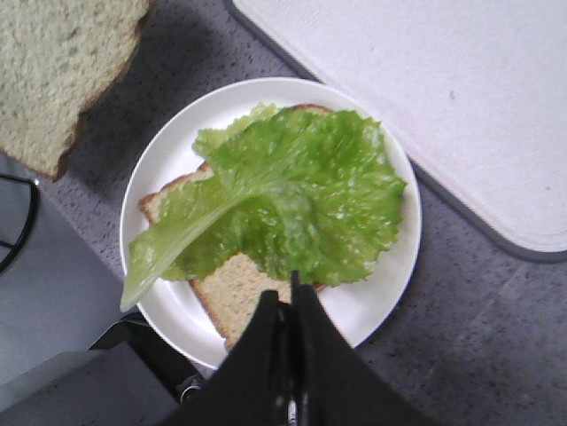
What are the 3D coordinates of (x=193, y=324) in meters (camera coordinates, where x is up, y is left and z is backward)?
(-0.074, 0.053, -0.267)

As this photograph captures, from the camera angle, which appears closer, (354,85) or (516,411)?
(516,411)

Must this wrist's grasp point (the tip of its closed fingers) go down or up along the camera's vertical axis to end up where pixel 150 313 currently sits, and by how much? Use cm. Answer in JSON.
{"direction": "down", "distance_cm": 3.3}

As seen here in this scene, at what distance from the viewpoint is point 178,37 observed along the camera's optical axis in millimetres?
330

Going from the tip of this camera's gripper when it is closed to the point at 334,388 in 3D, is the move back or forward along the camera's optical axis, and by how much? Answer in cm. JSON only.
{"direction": "back", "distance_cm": 4.6}

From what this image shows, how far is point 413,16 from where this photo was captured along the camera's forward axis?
1.022ft

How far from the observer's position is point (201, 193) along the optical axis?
25.5cm

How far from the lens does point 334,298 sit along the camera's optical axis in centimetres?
26.5

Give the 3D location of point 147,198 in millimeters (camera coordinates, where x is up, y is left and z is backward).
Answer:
(3, 84, -276)

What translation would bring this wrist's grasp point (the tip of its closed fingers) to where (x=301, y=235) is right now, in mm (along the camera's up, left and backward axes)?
(15, -8, -110)

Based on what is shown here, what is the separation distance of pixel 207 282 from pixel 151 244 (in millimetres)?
41

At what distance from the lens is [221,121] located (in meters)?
0.300

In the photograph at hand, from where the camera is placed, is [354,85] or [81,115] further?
[354,85]

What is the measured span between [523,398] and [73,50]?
316 millimetres

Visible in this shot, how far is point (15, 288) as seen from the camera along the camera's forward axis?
121.0 centimetres

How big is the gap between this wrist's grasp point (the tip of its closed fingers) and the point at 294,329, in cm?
2.1

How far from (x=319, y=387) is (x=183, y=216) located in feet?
0.626

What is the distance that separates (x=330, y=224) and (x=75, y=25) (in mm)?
175

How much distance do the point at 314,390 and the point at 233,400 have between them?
1.3 centimetres

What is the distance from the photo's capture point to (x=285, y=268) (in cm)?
24.8

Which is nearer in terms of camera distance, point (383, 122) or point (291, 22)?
point (383, 122)

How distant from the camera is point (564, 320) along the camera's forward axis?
25.6cm

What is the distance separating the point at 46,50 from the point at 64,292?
43.60 inches

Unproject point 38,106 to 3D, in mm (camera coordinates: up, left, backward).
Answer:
(53, 134, -243)

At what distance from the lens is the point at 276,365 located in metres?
0.082
